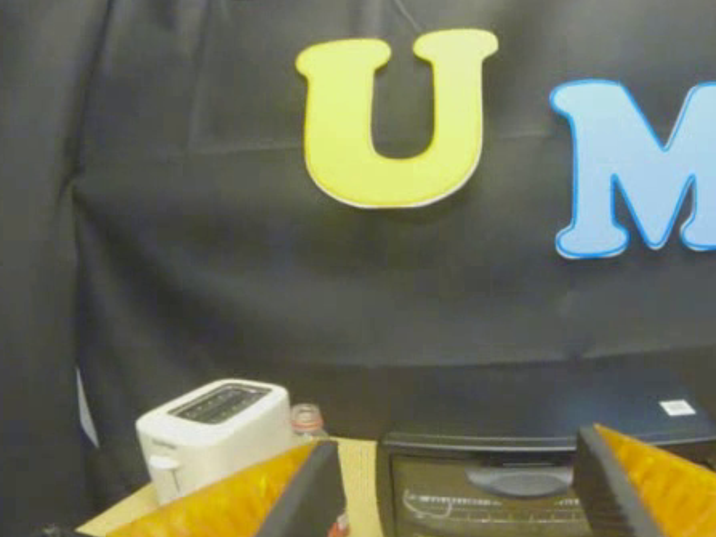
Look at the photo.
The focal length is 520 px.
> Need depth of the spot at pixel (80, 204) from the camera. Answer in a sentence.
The spot at pixel (80, 204) lies at roughly 100.3 cm from the camera.
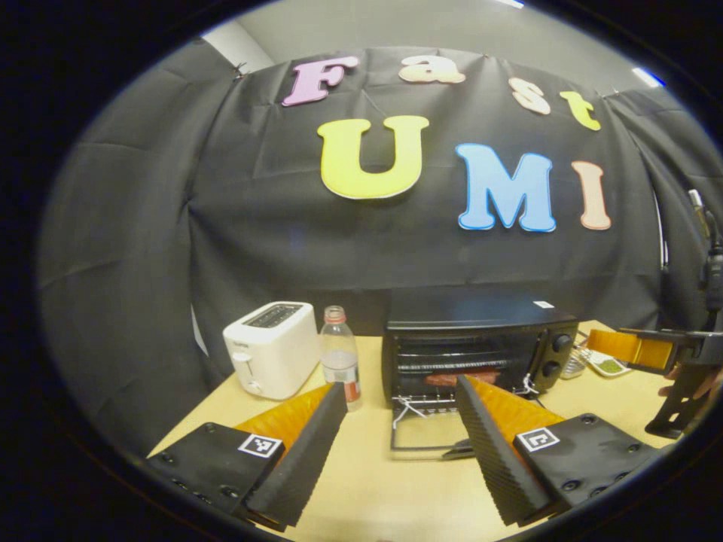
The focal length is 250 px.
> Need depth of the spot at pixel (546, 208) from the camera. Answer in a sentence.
The spot at pixel (546, 208) lies at roughly 60.6 cm from the camera.
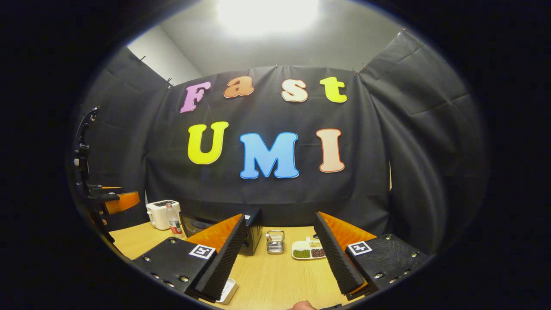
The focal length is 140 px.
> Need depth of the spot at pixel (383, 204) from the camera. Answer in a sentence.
The spot at pixel (383, 204) lies at roughly 66.9 cm from the camera.
